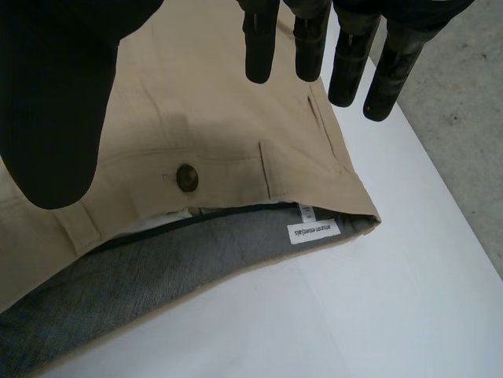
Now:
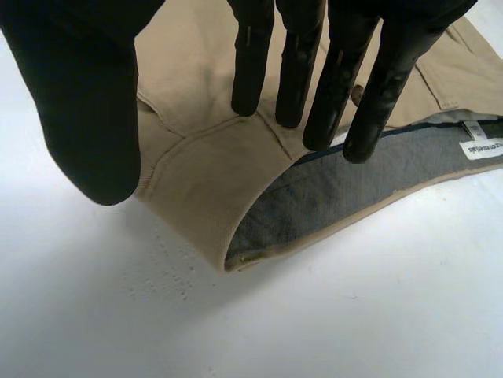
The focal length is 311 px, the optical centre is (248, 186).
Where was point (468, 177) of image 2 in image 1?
[288, 260]
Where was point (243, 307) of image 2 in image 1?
out of view
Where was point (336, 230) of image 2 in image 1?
[113, 339]
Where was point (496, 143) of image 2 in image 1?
[322, 226]
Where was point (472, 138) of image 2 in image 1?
[302, 221]
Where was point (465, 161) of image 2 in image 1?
[287, 246]
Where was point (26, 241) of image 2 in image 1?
out of view
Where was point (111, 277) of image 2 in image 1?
out of view
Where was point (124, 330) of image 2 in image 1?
out of view
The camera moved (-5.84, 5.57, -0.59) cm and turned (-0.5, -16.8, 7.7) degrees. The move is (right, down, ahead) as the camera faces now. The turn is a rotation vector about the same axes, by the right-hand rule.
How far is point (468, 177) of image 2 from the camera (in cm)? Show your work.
Same point in image 1: (288, 260)
Lens distortion: small
Corrected for the turn = (288, 260) rotated by (0.5, 16.8, -7.7) degrees = (398, 251)
Shift in y = 251 - 177 = 74 px
Pixels from centre = 251 - 186 = 65 px
Depth = (focal length × move down - pixels from centre × move ahead) / shift = (311 × 5.57 - 65 × (-0.59)) / 74 = (1732.27 - (-38.35)) / 74 = 1770.62 / 74 = 23.9 cm
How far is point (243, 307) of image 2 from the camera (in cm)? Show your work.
Same point in image 1: out of view, so can't triangulate
Depth by eye ≈ 13.9 cm
